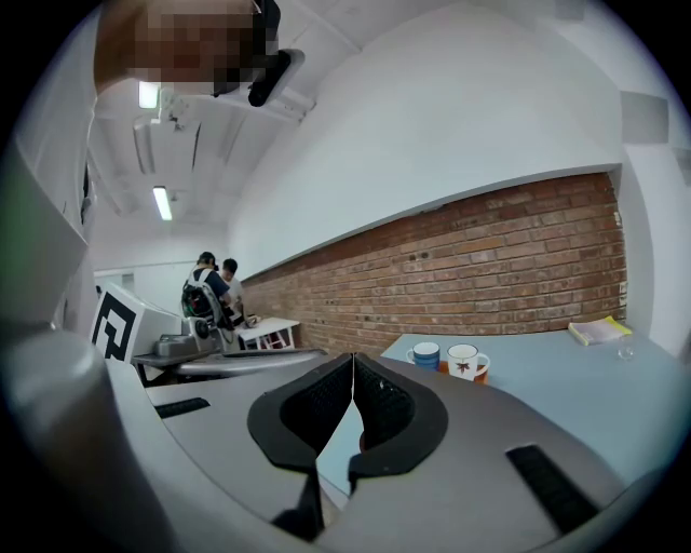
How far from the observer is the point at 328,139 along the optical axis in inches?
38.97

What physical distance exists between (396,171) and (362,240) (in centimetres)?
47.2

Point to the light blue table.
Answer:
[561,378]

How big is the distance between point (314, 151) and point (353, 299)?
119.9 cm

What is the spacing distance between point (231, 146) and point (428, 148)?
8.079 ft

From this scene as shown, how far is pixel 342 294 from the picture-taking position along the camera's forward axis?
1222 millimetres

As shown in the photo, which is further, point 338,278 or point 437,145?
point 338,278

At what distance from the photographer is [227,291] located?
1.283 meters

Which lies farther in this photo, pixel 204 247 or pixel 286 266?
pixel 204 247

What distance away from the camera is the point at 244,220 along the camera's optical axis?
95.49 inches

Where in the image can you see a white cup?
(464, 359)

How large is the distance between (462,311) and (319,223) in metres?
1.040

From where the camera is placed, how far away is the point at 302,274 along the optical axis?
5.098 ft

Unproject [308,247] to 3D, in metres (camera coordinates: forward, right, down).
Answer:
(1.235, -0.349, -0.213)

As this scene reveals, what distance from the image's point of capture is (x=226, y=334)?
1.180 meters

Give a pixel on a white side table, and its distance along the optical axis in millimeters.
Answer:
[265, 326], 1630 millimeters

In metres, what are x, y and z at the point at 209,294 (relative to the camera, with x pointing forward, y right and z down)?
(1.098, -1.189, 0.159)

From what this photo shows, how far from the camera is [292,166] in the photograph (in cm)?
132.7

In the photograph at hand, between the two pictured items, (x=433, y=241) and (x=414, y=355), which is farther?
(x=433, y=241)

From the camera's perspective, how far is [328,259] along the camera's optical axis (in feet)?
4.221

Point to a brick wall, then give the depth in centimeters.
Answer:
(487, 260), 61.5 centimeters

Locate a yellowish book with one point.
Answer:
[600,329]

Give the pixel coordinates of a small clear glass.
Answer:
[625, 351]
